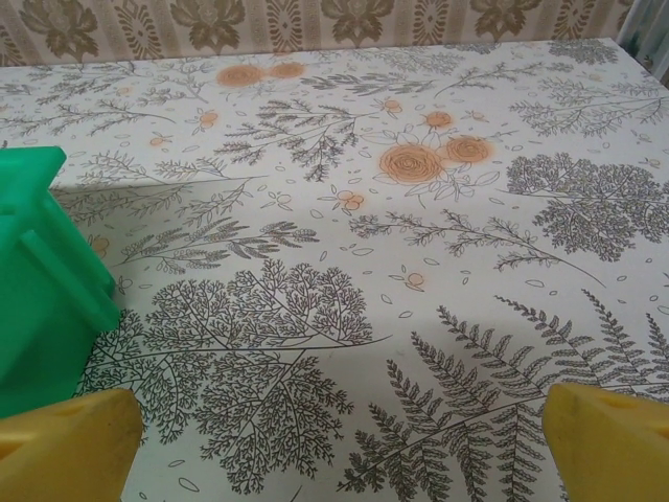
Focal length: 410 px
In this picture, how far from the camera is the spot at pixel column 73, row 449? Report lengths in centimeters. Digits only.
7.2
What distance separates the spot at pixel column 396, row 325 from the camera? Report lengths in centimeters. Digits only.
19.0
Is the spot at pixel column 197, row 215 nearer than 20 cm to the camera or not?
No
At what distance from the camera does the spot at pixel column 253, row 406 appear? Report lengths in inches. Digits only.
6.6
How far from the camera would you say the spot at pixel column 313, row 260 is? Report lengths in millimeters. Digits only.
216
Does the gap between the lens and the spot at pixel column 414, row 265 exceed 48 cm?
No
